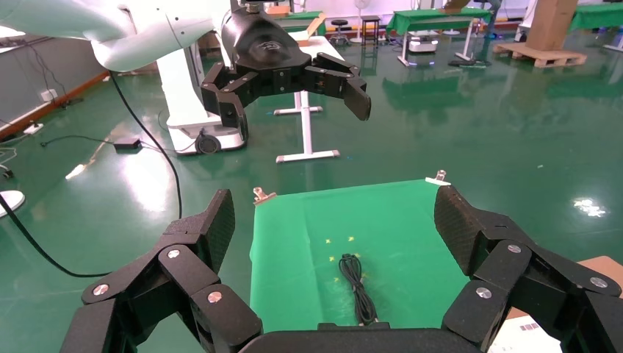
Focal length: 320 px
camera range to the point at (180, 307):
10 centimetres
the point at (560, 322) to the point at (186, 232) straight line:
12 centimetres
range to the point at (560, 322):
9 centimetres
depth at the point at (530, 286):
9 centimetres
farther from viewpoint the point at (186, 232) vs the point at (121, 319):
the point at (186, 232)
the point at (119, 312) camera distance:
8 centimetres
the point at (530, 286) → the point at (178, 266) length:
10 centimetres
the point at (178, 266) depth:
9 centimetres
